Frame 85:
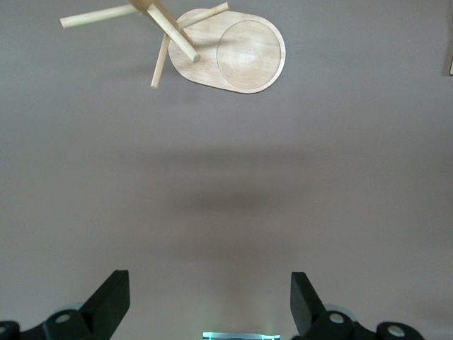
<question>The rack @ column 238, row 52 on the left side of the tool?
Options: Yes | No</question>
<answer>No</answer>
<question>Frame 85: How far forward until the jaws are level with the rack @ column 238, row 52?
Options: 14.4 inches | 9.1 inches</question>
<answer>14.4 inches</answer>
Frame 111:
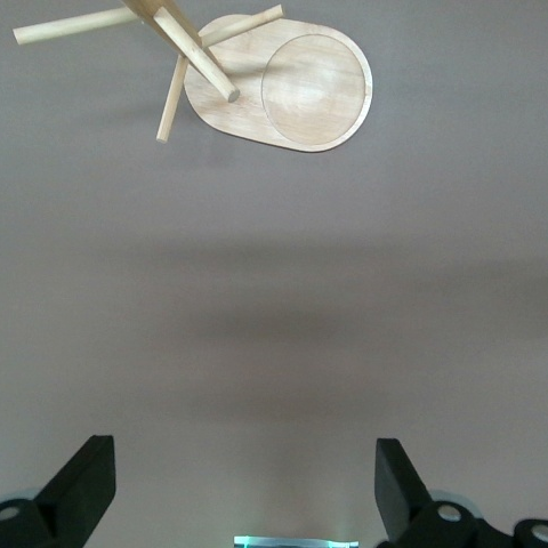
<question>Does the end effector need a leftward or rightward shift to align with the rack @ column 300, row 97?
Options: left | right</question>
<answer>right</answer>
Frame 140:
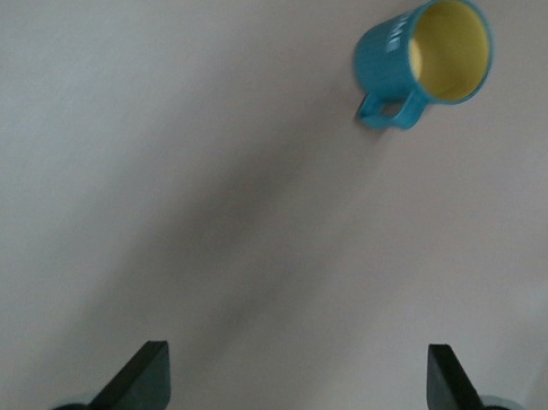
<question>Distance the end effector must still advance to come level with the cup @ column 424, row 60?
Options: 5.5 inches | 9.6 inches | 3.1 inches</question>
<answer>9.6 inches</answer>
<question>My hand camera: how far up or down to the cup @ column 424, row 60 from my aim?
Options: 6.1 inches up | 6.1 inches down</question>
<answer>6.1 inches up</answer>
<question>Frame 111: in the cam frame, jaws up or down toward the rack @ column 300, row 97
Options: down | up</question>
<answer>up</answer>
